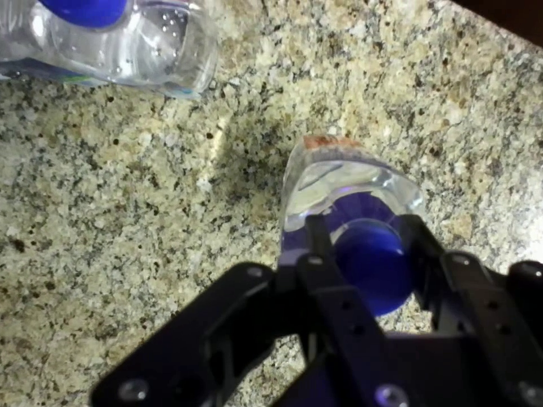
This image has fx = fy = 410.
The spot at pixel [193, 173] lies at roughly 35 centimeters from the camera.
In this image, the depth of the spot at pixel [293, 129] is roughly 34 centimeters.
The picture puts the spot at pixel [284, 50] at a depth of 33 centimeters.
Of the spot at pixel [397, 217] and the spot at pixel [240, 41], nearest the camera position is the spot at pixel [397, 217].
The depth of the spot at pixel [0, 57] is 21 centimeters.
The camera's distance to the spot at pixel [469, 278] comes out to 11 centimeters.
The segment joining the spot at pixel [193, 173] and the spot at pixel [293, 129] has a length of 9 centimeters.
